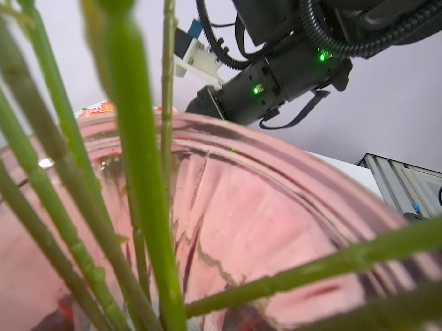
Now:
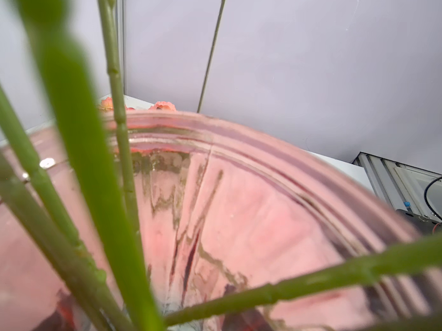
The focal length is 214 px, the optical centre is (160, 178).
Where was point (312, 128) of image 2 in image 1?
[315, 129]
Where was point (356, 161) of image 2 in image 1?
[363, 163]
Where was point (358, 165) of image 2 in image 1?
[364, 166]
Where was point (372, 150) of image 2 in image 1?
[378, 151]
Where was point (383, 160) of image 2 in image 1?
[390, 161]
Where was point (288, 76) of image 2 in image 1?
hidden
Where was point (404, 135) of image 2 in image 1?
[411, 135]
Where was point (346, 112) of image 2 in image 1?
[351, 112]
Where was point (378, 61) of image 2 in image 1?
[383, 60]
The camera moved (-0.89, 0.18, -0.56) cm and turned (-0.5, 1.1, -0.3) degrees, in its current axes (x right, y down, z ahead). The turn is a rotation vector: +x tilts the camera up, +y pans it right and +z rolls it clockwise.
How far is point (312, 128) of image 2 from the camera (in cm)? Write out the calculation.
In image 1: (315, 129)
Lens distortion: small
With the camera's turn undone = (315, 129) rotated by (0.5, -1.1, 0.3) degrees = (309, 129)
Disparity in x = 309 − 312 = -3 px, too small to triangulate
Estimated depth ≈ 56.6 cm
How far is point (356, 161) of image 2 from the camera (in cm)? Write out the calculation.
In image 1: (363, 163)
Lens distortion: small
With the camera's turn undone = (363, 163) rotated by (0.5, -1.1, 0.3) degrees = (356, 162)
Disparity in y = 162 − 161 = 1 px, too small to triangulate
Estimated depth ≈ 55.8 cm
